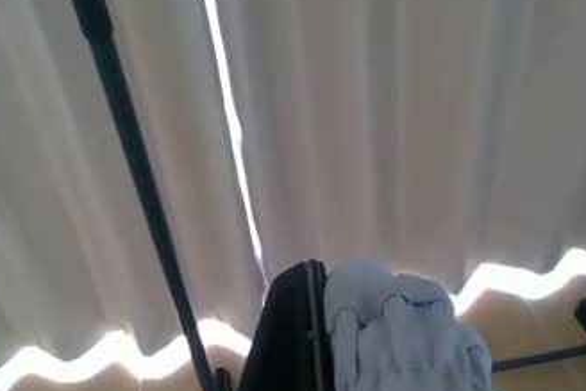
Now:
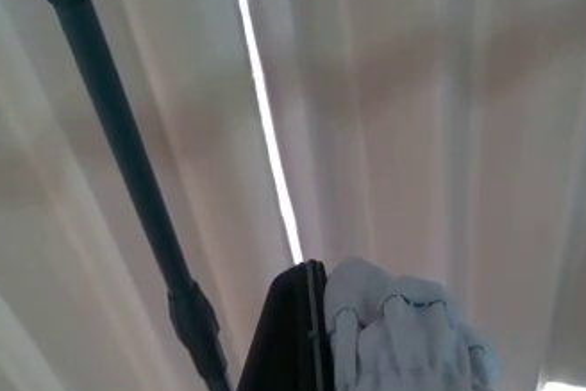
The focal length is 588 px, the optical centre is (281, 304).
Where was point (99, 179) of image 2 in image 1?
out of view
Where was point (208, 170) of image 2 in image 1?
out of view
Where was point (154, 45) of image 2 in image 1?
out of view
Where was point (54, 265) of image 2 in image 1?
out of view
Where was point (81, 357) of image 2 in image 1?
[2, 159]
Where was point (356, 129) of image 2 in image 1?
out of view
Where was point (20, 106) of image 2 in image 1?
out of view
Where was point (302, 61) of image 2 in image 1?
out of view
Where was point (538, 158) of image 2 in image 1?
out of view
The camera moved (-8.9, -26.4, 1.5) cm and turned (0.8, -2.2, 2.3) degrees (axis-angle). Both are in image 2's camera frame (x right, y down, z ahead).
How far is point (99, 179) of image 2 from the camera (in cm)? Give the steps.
In image 1: out of view, so can't triangulate
Depth by eye ~ 66.7 cm
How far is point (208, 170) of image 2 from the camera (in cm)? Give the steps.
In image 1: out of view, so can't triangulate
Depth by eye ~ 68.5 cm
